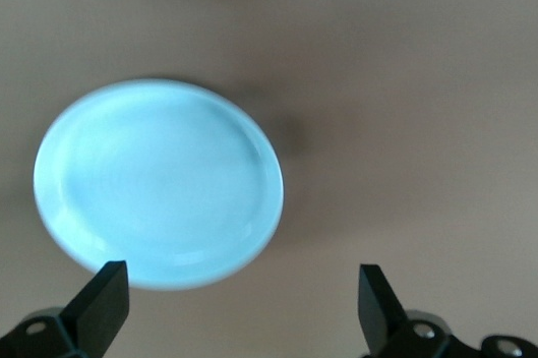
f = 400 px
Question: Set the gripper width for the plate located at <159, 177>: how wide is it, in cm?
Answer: 18.8 cm

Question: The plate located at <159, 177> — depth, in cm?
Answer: 30.8 cm

